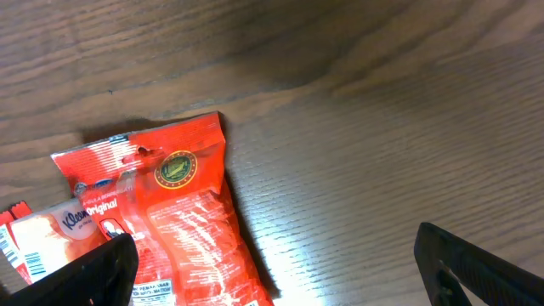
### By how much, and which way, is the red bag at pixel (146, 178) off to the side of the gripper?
Left by 8.1 centimeters

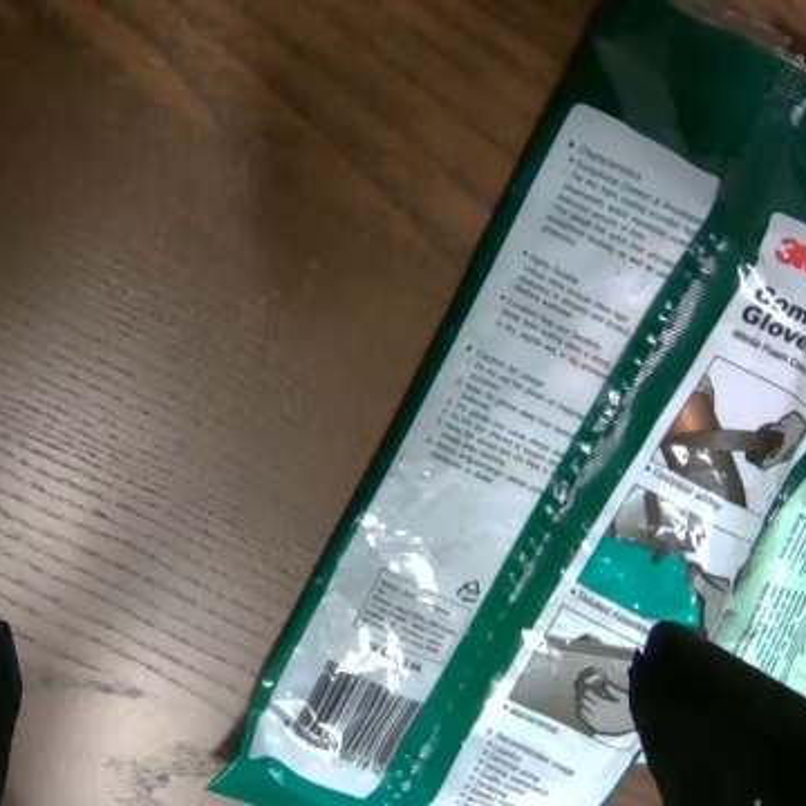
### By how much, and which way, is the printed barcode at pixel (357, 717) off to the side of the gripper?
Right by 1.3 centimeters

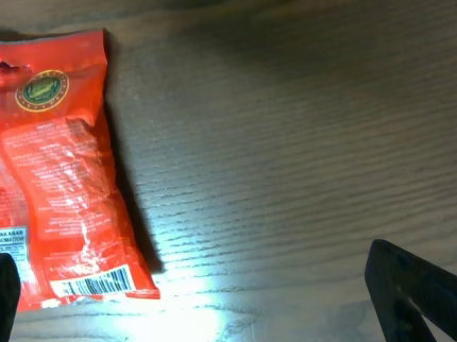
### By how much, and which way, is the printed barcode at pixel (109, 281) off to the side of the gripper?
Left by 4.2 centimeters

